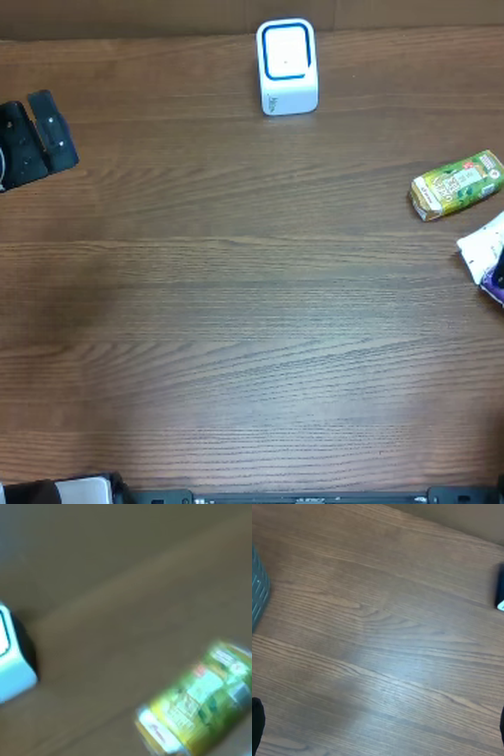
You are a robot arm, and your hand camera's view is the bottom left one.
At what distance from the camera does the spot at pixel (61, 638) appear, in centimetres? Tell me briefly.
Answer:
About 63.3 cm.
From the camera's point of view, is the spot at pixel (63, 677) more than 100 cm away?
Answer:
No
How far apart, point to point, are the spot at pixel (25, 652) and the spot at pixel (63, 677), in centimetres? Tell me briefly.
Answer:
About 7.1 cm apart.
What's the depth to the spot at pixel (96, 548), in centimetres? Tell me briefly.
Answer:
Depth: 64.2 cm.
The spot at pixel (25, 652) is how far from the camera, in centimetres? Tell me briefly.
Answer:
I'd estimate 58.1 cm.
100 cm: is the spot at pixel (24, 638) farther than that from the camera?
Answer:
No
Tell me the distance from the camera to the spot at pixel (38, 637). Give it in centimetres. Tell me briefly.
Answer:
Approximately 66.0 cm.
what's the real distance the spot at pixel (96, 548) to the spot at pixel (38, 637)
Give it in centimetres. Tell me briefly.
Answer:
Straight line: 18.0 cm.
